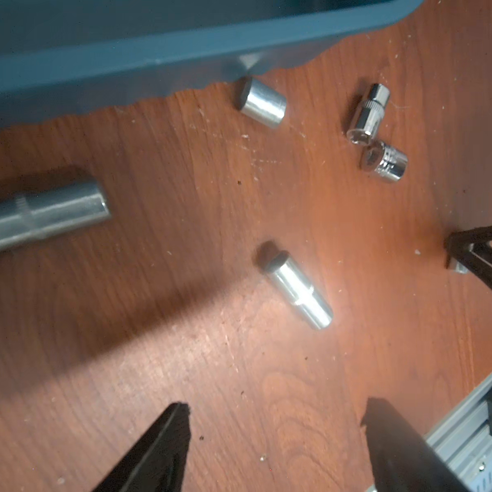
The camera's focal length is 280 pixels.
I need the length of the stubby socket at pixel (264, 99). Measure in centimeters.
2.3 cm
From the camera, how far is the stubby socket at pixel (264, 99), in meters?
0.132 m
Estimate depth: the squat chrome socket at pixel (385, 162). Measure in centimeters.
16.6 cm
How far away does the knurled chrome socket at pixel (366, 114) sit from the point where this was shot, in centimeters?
16.0 cm
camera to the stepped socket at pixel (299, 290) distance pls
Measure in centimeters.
15.3 cm
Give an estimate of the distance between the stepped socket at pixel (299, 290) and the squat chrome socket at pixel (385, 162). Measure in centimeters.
8.9 cm
